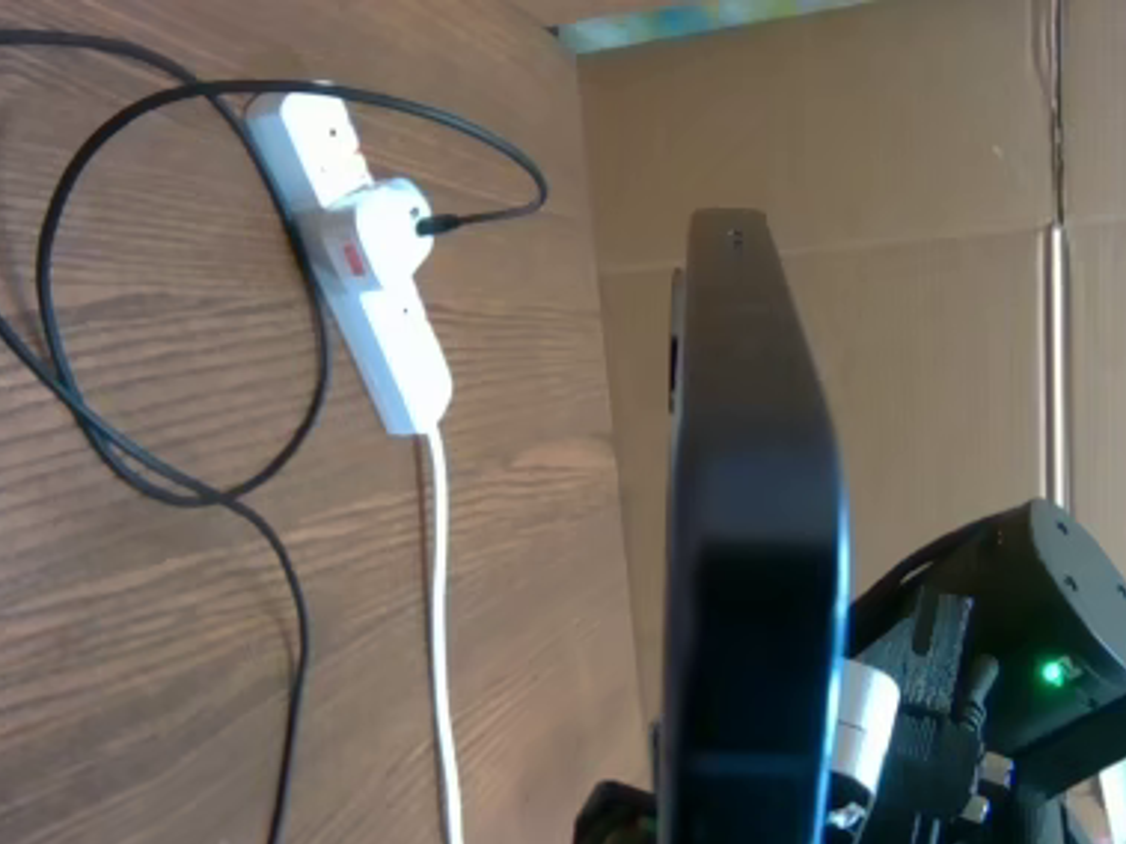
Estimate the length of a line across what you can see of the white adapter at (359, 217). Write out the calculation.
Actual size ≈ 19.5 cm
Edges: (304, 93), (444, 405)
Size in the image = √((444 - 304)² + (405 - 93)²) = 342 px
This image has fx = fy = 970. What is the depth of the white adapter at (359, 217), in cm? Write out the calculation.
Distance from the camera = focal length × actual size / size in the image = 970 × 19.5 / 342 = 55.3 cm
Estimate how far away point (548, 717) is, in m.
0.84
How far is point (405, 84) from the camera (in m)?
0.65
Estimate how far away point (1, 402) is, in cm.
36.3
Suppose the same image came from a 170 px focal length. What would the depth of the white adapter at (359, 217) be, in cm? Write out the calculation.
Distance from the camera = focal length × actual size / size in the image = 170 × 19.5 / 342 = 9.7 cm
